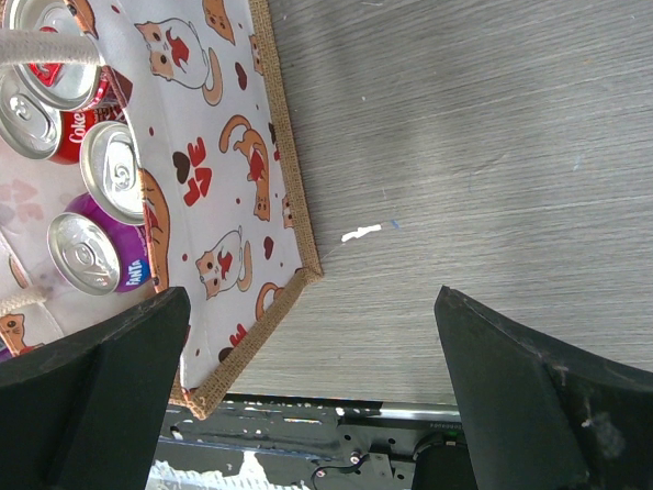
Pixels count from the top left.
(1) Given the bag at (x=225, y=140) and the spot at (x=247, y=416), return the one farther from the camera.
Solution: The spot at (x=247, y=416).
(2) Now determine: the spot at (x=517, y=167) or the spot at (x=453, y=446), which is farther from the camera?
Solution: The spot at (x=453, y=446).
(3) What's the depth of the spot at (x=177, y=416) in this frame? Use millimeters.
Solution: 472 millimetres.
